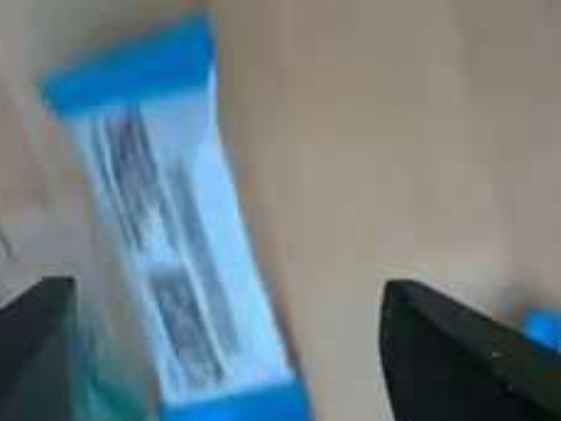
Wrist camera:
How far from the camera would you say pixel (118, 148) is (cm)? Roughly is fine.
Approx. 16 centimetres.
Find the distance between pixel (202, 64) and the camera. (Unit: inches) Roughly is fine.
Approx. 6 inches.
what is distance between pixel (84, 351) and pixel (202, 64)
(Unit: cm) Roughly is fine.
Approx. 7 centimetres.
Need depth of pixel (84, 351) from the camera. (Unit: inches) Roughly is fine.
Approx. 7 inches.
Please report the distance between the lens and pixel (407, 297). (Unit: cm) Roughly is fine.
Approx. 10 centimetres.
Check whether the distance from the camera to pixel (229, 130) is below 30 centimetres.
Yes.
